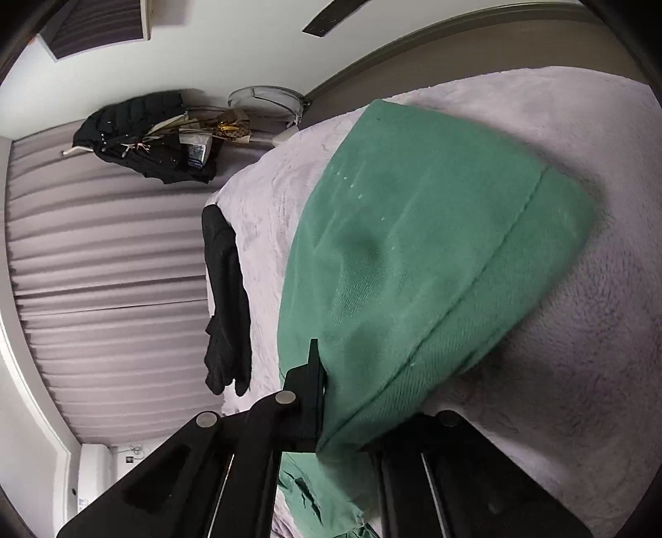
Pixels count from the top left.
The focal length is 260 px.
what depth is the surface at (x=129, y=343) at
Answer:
148.8 centimeters
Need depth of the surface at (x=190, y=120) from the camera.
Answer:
124.3 centimeters
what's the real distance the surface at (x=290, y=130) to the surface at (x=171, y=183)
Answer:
89.9 centimeters
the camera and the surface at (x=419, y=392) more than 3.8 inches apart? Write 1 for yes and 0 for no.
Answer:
0
